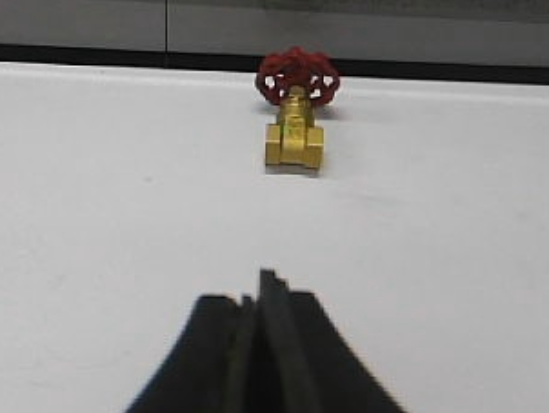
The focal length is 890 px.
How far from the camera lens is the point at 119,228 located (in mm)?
483

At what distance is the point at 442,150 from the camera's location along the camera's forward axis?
0.55 metres

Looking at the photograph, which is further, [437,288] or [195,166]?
[195,166]

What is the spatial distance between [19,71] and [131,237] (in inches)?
7.13

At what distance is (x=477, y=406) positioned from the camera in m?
0.41

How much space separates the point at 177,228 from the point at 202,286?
45 millimetres

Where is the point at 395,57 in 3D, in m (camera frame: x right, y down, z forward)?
(0.083, -0.102, 0.606)

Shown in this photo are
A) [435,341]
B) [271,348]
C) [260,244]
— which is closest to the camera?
[271,348]

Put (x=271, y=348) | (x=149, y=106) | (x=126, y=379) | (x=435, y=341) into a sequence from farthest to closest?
(x=149, y=106), (x=435, y=341), (x=126, y=379), (x=271, y=348)

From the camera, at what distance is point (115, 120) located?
55.5 centimetres

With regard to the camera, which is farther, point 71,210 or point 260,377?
point 71,210

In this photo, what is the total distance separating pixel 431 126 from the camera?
0.57m

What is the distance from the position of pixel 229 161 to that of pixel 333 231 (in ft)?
0.27

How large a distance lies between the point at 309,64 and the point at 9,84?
0.20 m

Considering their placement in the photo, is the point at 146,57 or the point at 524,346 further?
the point at 146,57

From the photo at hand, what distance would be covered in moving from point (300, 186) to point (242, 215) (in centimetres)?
4.2

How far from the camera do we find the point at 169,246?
47.5 centimetres

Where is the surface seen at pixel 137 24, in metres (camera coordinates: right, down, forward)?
(-0.092, -0.121, 0.587)

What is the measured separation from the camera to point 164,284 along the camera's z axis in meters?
0.45

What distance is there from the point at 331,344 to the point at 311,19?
0.50 metres

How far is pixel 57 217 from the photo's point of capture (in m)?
0.49

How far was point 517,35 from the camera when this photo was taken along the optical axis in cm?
59.2

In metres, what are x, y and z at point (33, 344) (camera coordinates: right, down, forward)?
(-0.113, 0.064, 0.421)
